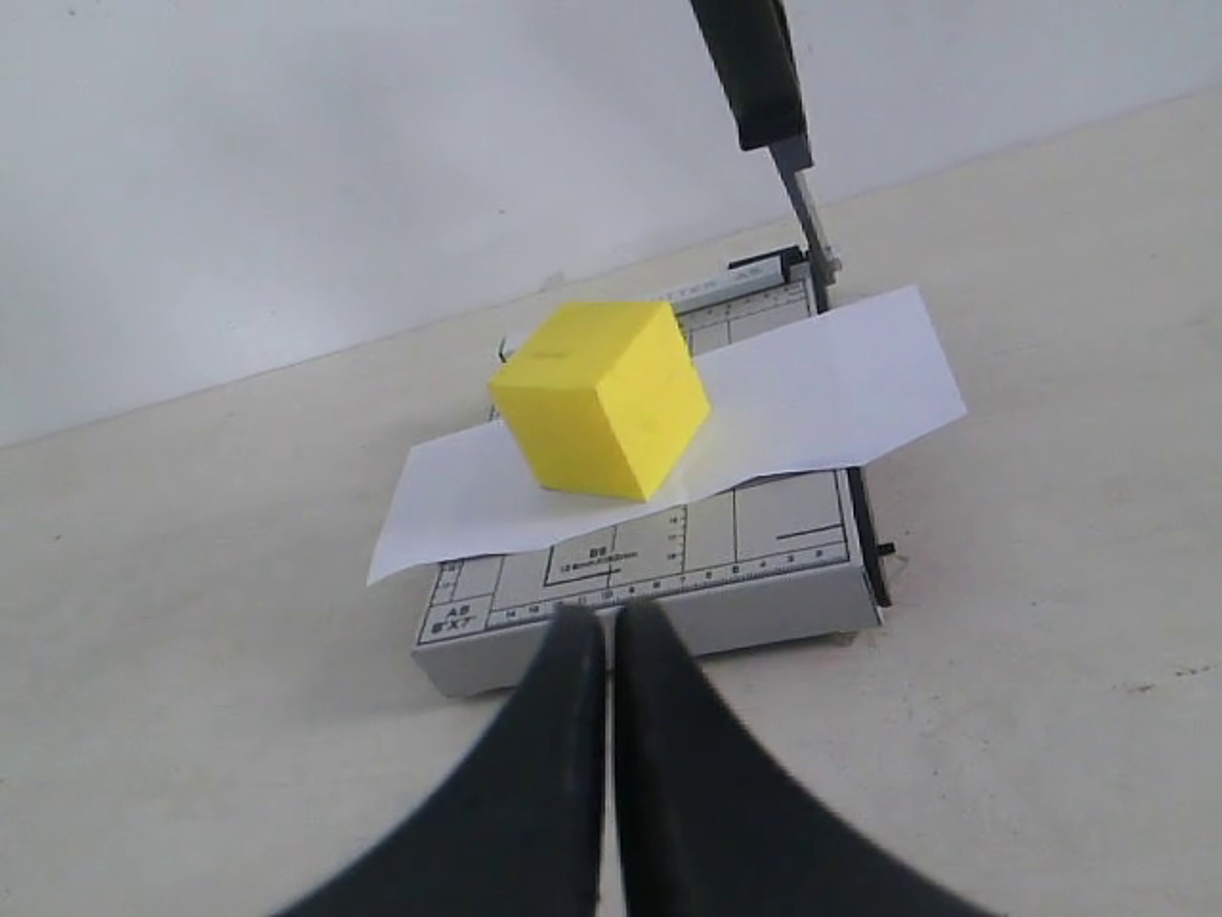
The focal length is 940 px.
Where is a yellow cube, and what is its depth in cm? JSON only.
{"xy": [600, 396], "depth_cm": 35.5}
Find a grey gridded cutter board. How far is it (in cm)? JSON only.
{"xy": [757, 564], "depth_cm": 33.4}
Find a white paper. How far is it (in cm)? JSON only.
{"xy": [821, 392], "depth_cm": 39.7}
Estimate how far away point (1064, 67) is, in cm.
54.9
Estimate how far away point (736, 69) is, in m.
0.28
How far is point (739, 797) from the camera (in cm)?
7.4
